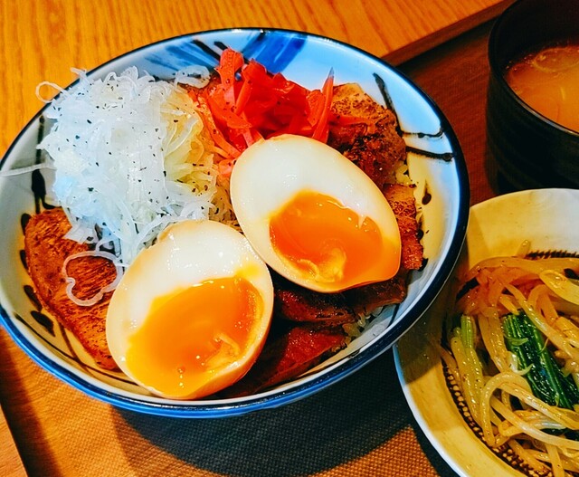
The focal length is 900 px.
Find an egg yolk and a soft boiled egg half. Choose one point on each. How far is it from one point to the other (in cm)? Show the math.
Egg yolk: at (194, 335), depth ≈ 24.8 cm
Soft boiled egg half: at (190, 311), depth ≈ 25.1 cm
Gap in the image plane ≈ 0.6 cm
Depth gap = 25.1 - 24.8 = 0.3 cm
Distance = √(gap in the image plane² + depth gap²) = √(0.6² + 0.3²) = 0.7 cm
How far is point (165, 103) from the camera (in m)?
0.284
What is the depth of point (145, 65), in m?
0.315
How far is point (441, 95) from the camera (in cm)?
36.3
